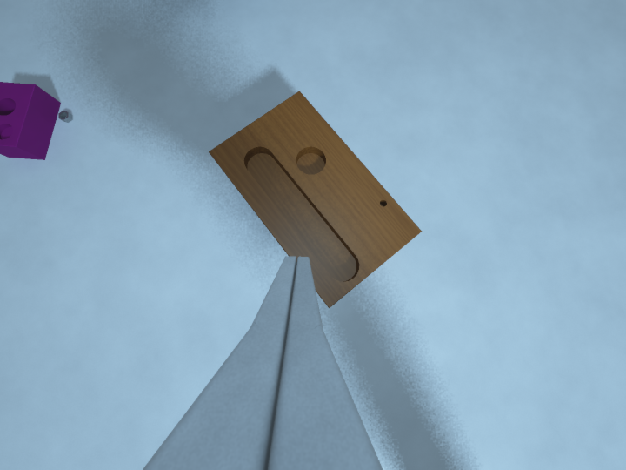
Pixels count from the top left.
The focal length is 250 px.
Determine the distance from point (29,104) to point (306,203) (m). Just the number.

0.281

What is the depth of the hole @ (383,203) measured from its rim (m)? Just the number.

0.009

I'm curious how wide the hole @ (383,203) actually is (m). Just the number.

0.005

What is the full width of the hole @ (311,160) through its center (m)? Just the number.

0.023

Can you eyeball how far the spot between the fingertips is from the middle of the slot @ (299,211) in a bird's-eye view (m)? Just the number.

0.042

